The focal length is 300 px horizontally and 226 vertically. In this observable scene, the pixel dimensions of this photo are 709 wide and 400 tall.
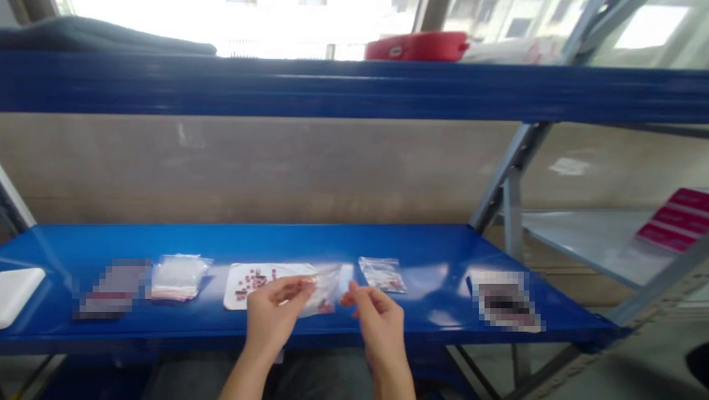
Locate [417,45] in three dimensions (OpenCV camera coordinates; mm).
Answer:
(46, -164, 274)

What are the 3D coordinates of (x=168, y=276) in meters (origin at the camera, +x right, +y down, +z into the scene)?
(-0.310, 0.170, 0.436)

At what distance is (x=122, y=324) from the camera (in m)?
0.381

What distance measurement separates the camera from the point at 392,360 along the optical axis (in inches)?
11.93

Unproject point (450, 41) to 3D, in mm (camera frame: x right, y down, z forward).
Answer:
(70, -163, 273)

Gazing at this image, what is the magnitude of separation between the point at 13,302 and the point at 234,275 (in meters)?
0.335

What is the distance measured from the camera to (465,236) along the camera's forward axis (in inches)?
35.34

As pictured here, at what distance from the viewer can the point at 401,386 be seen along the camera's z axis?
0.957 feet

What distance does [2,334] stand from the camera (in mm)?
294

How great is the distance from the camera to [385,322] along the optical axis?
327 mm

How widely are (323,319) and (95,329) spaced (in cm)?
36.2

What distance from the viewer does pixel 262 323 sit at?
0.289 metres

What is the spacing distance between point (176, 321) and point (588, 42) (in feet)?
3.051

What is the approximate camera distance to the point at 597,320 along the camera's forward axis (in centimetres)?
55.4

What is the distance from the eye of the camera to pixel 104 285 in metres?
0.395

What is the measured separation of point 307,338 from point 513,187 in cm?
65.0
